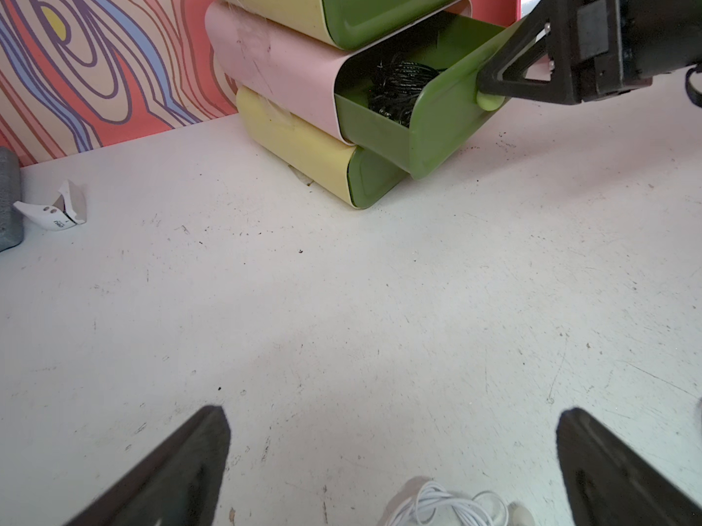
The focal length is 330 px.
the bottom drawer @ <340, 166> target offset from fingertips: 2.2 in left, then 0.2 in up, then 9.5 in forward
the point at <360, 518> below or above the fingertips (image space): Below
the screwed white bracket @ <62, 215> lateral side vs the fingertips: Left
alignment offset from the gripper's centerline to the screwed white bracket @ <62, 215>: 13.8 in left, then 1.8 in down
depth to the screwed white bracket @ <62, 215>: 13.4 in
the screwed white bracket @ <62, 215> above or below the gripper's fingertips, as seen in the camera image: Above
